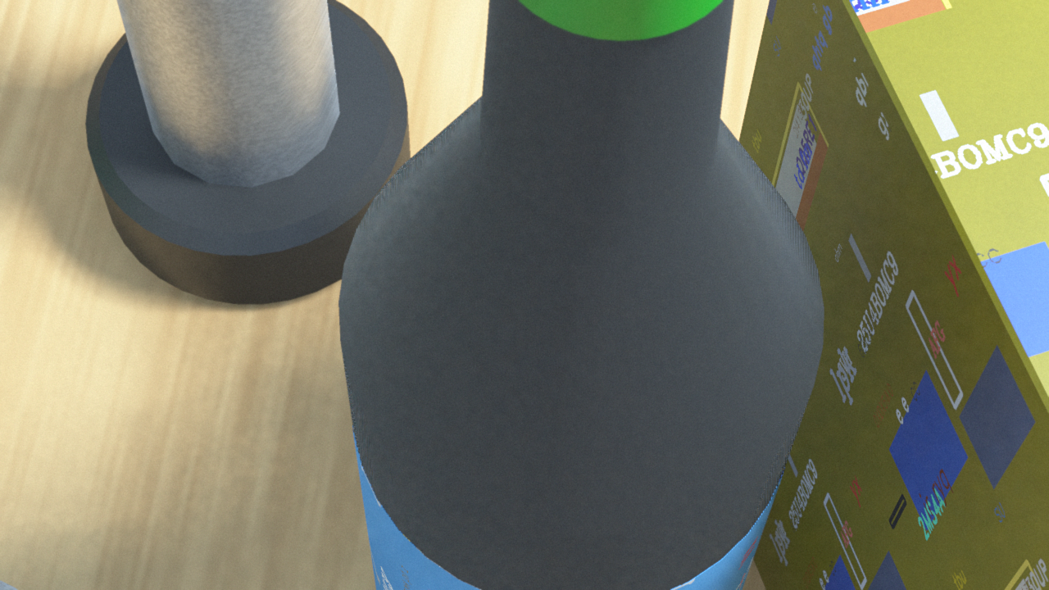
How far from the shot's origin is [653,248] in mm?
275

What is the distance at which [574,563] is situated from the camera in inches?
12.59

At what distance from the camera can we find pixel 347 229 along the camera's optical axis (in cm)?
51.0

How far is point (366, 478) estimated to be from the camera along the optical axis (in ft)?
1.152

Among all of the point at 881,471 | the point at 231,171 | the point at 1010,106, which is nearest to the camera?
the point at 1010,106

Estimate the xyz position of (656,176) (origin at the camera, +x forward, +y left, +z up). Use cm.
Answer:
(26.0, -1.7, 1.5)

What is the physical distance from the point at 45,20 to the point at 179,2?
14.5 centimetres

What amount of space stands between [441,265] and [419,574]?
85 millimetres

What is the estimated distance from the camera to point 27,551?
0.500 m

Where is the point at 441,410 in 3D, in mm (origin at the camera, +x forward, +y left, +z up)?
(302, 12, -17)

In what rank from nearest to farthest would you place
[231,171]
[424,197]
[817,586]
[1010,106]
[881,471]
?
[424,197] → [1010,106] → [881,471] → [817,586] → [231,171]

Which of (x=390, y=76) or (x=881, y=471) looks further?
(x=390, y=76)

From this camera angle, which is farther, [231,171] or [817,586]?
[231,171]

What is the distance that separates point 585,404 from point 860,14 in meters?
0.083

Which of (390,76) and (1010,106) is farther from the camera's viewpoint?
(390,76)

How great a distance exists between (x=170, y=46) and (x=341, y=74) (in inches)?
2.92

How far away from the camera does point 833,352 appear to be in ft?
1.281

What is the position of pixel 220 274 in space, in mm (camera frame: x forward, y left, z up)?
(512, 75, 5)

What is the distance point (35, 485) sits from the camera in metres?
0.508

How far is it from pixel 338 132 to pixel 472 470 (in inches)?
8.72

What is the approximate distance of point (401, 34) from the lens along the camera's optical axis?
1.862ft

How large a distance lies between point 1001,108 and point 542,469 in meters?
0.092

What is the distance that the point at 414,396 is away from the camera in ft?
0.999
